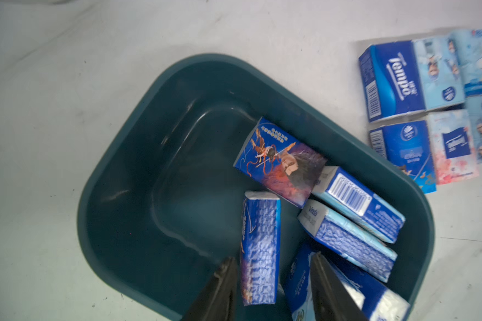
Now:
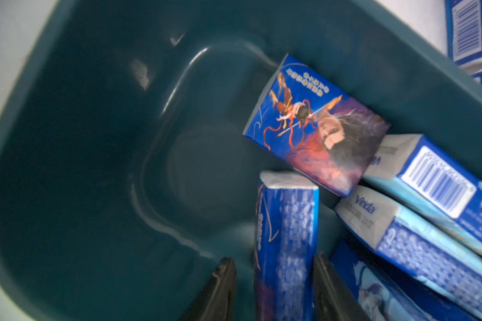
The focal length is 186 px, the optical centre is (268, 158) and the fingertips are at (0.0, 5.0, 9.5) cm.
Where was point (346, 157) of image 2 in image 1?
[299, 180]
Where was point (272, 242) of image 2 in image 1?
[252, 233]
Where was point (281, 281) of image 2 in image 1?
[257, 259]
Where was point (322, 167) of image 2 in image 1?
[284, 187]
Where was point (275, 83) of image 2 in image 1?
[254, 134]
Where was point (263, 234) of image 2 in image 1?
[246, 229]
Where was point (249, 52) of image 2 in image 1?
[238, 112]
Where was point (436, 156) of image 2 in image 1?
[347, 178]
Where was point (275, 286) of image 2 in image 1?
[253, 262]
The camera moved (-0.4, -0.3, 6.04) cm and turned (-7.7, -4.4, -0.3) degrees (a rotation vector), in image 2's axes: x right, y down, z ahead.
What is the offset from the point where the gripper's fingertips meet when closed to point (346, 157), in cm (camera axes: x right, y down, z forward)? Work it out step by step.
In image 1: (299, 180)
Lens distortion: small
With the camera's turn undone = (299, 180) rotated by (7.7, 4.4, 0.3) degrees = (314, 155)
Parallax in x = 314 − 346 = -32 px
Pixels from centre = 314 − 268 = 46 px
Depth = (focal length × move right − pixels from centre × move ahead) ÷ parallax = (186 × (-0.4) − 46 × 6.04) ÷ (-32) = (-74.4 − 277.84) ÷ (-32) = -352.24 ÷ (-32) = 11.0 cm
Right of the camera = (x − centre x) × depth ÷ focal length = (346 − 268) × 11.0 ÷ 186 = 4.6 cm
Down from the camera = (y − centre y) × depth ÷ focal length = (157 − 158) × 11.0 ÷ 186 = -0.1 cm
From the fingertips = (right, down, depth) − fingertips = (4.6, -0.1, 11.0) − (0.0, 5.0, 9.5) = (4.6, -5.1, 1.5) cm
Between the fingers? no
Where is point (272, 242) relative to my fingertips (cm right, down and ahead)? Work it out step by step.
In image 1: (252, 233)
Lens distortion: small
With the camera's turn undone = (252, 233) rotated by (7.7, 4.4, 0.3) degrees = (266, 205)
Parallax in y = 205 − 242 = -37 px
Pixels from centre = 205 − 158 = 47 px
Depth = (focal length × move down − pixels from centre × move ahead) ÷ parallax = (186 × (-0.3) − 47 × 6.04) ÷ (-37) = (-55.8 − 283.88) ÷ (-37) = -339.68 ÷ (-37) = 9.2 cm
Right of the camera ≈ 0.2 cm
Down from the camera ≈ 3.9 cm
From the fingertips = (right, down, depth) − fingertips = (0.2, 3.9, 9.2) − (0.0, 5.0, 9.5) = (0.2, -1.1, -0.3) cm
Between the fingers? maybe
